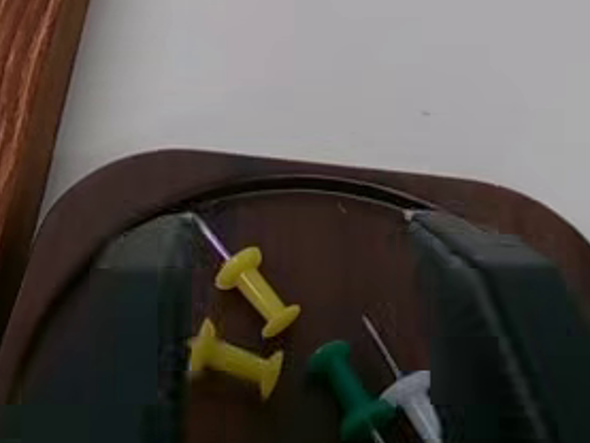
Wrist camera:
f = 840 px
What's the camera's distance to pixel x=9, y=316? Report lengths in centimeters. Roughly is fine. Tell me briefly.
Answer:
13 cm, roughly.
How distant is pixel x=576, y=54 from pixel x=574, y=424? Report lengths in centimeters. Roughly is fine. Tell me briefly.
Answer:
Close to 13 cm.
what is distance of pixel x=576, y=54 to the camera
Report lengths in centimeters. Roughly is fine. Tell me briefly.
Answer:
The camera is 18 cm from pixel x=576, y=54.
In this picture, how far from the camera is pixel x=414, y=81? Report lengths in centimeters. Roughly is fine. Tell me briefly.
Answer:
Maybe 17 cm.
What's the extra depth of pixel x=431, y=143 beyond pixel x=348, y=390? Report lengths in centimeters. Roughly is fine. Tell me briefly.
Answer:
I'd say 4 cm.
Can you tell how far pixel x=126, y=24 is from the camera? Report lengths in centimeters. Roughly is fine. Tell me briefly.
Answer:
It's 18 cm away.
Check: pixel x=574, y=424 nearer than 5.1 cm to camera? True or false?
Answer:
False
